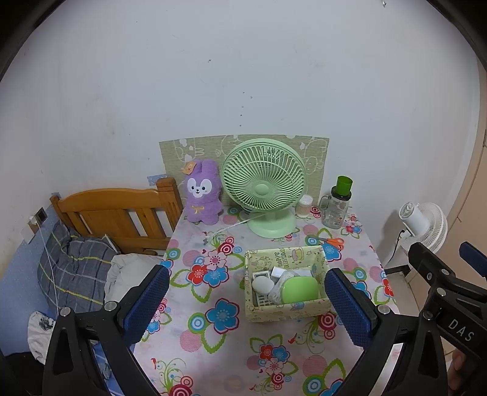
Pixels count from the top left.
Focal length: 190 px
Identify whichever of the green desk fan at (262, 174) and the purple plush rabbit at (203, 183) lies farther from the camera.
Answer:
the purple plush rabbit
is the purple plush rabbit at (203, 183) thinner than 20 cm across
Answer:
yep
From end to end, how long is the purple plush rabbit at (203, 183)?
Answer:
22.0 cm
